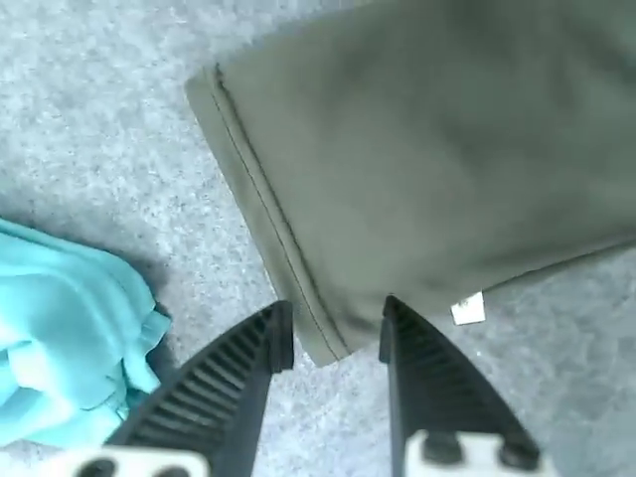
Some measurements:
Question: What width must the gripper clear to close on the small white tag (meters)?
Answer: For the small white tag, the width is 0.016 metres.

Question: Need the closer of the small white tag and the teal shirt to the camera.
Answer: In the depth comparison of the small white tag and the teal shirt, the closer one is the teal shirt.

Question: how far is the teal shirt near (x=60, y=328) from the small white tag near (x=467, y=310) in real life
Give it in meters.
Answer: Measured in 3D, the distance from the small white tag to the teal shirt is 0.194 metres.

